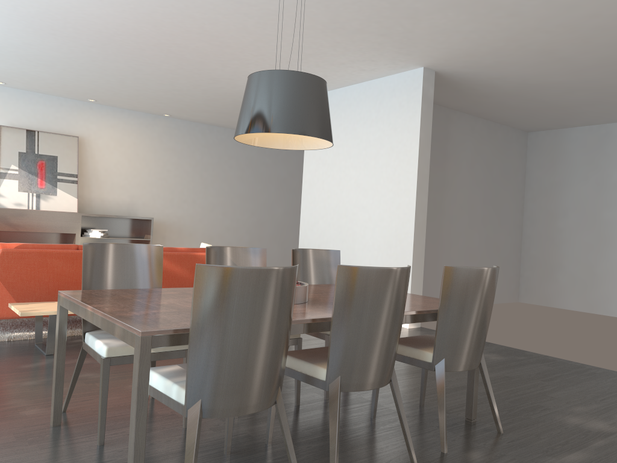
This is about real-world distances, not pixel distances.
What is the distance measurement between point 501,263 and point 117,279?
25.5 feet

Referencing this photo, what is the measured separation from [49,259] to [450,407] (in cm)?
356

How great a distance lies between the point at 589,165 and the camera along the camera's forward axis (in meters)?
9.01

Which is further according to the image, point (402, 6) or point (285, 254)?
point (285, 254)

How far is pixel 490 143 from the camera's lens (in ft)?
30.1

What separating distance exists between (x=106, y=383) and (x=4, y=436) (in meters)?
0.58

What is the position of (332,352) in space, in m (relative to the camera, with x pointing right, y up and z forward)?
(0.11, -0.57, 2.42)

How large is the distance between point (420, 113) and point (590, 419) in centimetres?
398

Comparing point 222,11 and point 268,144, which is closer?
point 268,144

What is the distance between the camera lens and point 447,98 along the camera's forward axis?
7.82m

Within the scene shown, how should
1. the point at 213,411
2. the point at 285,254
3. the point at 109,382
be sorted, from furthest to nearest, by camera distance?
the point at 285,254 > the point at 109,382 > the point at 213,411

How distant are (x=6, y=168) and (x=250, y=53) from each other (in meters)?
4.83

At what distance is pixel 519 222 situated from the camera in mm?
9812

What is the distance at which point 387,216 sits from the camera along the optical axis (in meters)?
6.76

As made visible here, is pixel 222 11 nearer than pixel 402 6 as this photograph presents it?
No

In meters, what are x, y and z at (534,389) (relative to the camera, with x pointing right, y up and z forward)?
(1.71, -1.24, 4.06)

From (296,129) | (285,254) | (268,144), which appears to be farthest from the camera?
(285,254)

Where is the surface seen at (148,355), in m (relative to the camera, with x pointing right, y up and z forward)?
(-0.59, -0.47, 1.96)

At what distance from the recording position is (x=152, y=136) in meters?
10.3

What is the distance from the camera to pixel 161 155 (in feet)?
34.1

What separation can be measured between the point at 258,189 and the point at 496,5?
25.5 ft

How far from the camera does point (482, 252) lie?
9125mm

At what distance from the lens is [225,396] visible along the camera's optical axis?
2011mm
